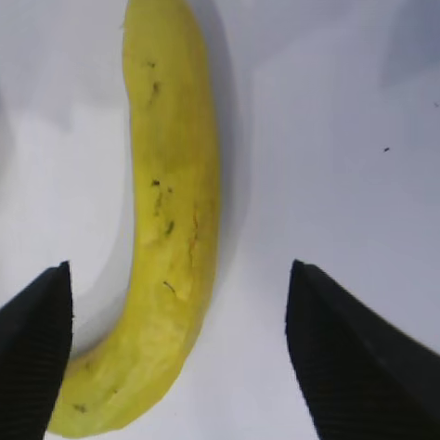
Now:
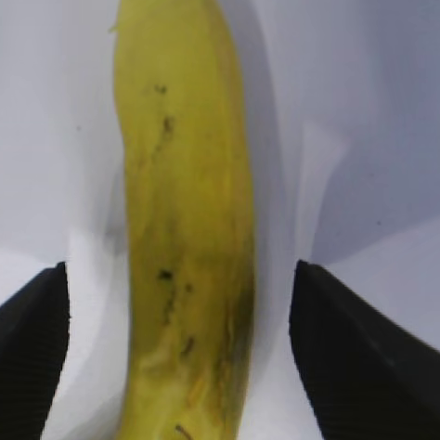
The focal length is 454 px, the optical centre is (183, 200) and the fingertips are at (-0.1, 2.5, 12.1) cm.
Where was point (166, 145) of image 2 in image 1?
[155, 99]
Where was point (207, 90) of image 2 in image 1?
[181, 64]
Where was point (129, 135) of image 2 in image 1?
[132, 92]
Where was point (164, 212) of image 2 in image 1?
[154, 142]
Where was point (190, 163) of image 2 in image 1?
[170, 111]
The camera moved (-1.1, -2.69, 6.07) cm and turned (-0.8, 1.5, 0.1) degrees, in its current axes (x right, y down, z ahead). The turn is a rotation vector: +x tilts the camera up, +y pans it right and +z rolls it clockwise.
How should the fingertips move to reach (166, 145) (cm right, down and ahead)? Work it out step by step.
In image 1: (155, 99)
Lens distortion: small
Without the rotation = (155, 99) rotated by (0.8, -1.5, -0.1) degrees = (143, 92)
Shift in y = 92 - 145 = -53 px
Pixels from centre = 92 - 200 = -108 px
Depth = (focal length * move down - pixels from centre * move ahead) / shift = (454 * (-2.69) - (-108) * 6.07) / (-53) = (-1221.26 - (-655.56)) / (-53) = -565.7 / (-53) = 10.7 cm
Right of the camera = (x - centre x) * depth / focal length = (166 - 183) * 10.7 / 454 = -0.4 cm
Down from the camera = (y - centre y) * depth / focal length = (145 - 200) * 10.7 / 454 = -1.3 cm
From the fingertips = (right, down, depth) - fingertips = (-0.4, -1.3, 10.7) - (-0.1, 2.5, 12.1) = (-0.3, -3.8, -1.4) cm
Would the fingertips close on that exact spot? no
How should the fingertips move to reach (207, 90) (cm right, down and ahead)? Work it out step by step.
In image 1: (181, 64)
Lens distortion: small
Without the rotation = (181, 64) rotated by (0.8, -1.5, -0.1) degrees = (169, 57)
Shift in x = 169 - 207 = -38 px
Pixels from centre = 169 - 183 = -14 px
Depth = (focal length * move right - pixels from centre * move ahead) / shift = (454 * (-1.1) - (-14) * 6.07) / (-38) = (-499.4 - (-84.98)) / (-38) = -414.42 / (-38) = 10.9 cm
Right of the camera = (x - centre x) * depth / focal length = (207 - 183) * 10.9 / 454 = 0.6 cm
Down from the camera = (y - centre y) * depth / focal length = (90 - 200) * 10.9 / 454 = -2.6 cm
From the fingertips = (right, down, depth) - fingertips = (0.6, -2.6, 10.9) - (-0.1, 2.5, 12.1) = (0.7, -5.1, -1.2) cm
Would the fingertips close on that exact spot? no
